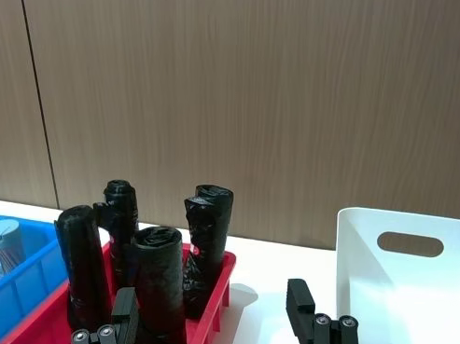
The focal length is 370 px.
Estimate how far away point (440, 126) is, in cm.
50.1
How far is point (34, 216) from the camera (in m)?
0.740
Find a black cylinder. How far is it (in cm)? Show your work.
Position in the image: (90, 309)
Edge pixels: (67, 271), (104, 266)
Span in the image = sqrt((104 - 67)^2 + (271 - 266)^2) = 37 px
Real span: about 3.8 cm
Depth = focal length * real span / span in the image = 370 * 3.8 / 37 = 38.0 cm
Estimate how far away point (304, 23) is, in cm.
50.7
